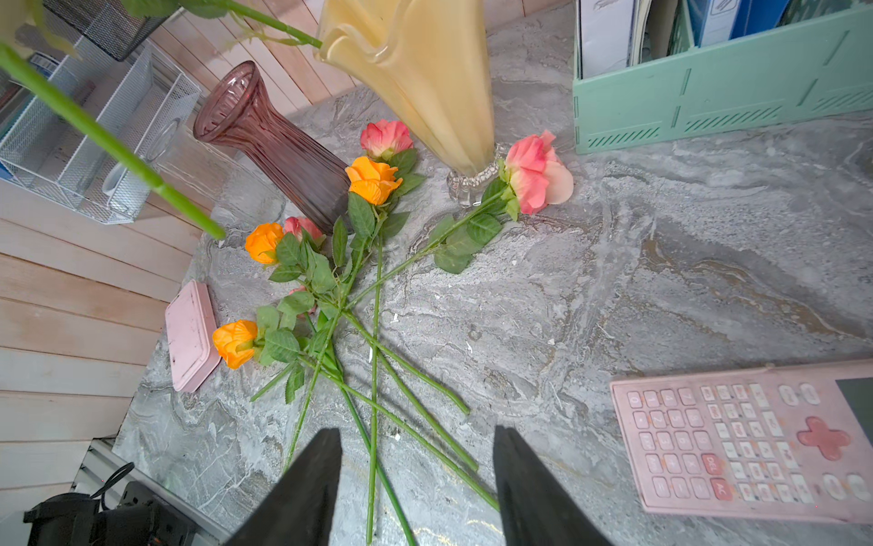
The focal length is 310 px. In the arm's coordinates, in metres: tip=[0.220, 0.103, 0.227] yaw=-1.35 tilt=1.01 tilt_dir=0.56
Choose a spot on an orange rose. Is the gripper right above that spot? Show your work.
Orange rose: pixel (234, 336)
Spot straight below the gripper: (538, 437)
Gap right in the picture ≈ -0.399 m
Gap up in the picture ≈ 0.118 m
Picture right, in the arm's axes = (cos(yaw), sin(yaw)) = (cos(-1.35), sin(-1.35)) = (0.219, -0.976)
Picture up, in the arm's axes = (-sin(yaw), cos(yaw)) = (0.976, 0.219)
Move = gap right × picture right + gap up × picture up = -0.399 × (0.219, -0.976) + 0.118 × (0.976, 0.219) = (0.028, 0.415) m
New position = tip + move = (0.220, 0.103) + (0.028, 0.415) = (0.248, 0.518) m
Distance to move = √(0.028² + 0.415²) = 0.416 m
Lined up (within 0.02 m)? 0.416 ≥ 0.02, so no
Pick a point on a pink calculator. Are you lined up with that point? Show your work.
Pink calculator: pixel (747, 442)
Spot straight below the gripper: (538, 437)
Gap right in the picture ≈ 0.134 m
Gap up in the picture ≈ 0.000 m
Picture right, in the arm's axes = (cos(yaw), sin(yaw)) = (cos(-1.35), sin(-1.35)) = (0.219, -0.976)
Picture up, in the arm's axes = (-sin(yaw), cos(yaw)) = (0.976, 0.219)
Move = gap right × picture right + gap up × picture up = 0.134 × (0.219, -0.976) + 0.000 × (0.976, 0.219) = (0.029, -0.131) m
New position = tip + move = (0.220, 0.103) + (0.029, -0.131) = (0.249, -0.028) m
Distance to move = √(0.029² + (-0.131)²) = 0.134 m
Lined up (within 0.02 m)? 0.134 ≥ 0.02, so no
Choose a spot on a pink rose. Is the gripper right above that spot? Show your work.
Pink rose: pixel (541, 179)
Spot straight below the gripper: (538, 437)
Gap right in the picture ≈ 0.046 m
Gap up in the picture ≈ 0.212 m
Picture right, in the arm's axes = (cos(yaw), sin(yaw)) = (cos(-1.35), sin(-1.35)) = (0.219, -0.976)
Picture up, in the arm's axes = (-sin(yaw), cos(yaw)) = (0.976, 0.219)
Move = gap right × picture right + gap up × picture up = 0.046 × (0.219, -0.976) + 0.212 × (0.976, 0.219) = (0.217, 0.002) m
New position = tip + move = (0.220, 0.103) + (0.217, 0.002) = (0.437, 0.105) m
Distance to move = √(0.217² + 0.002²) = 0.217 m
Lined up (within 0.02 m)? 0.217 ≥ 0.02, so no
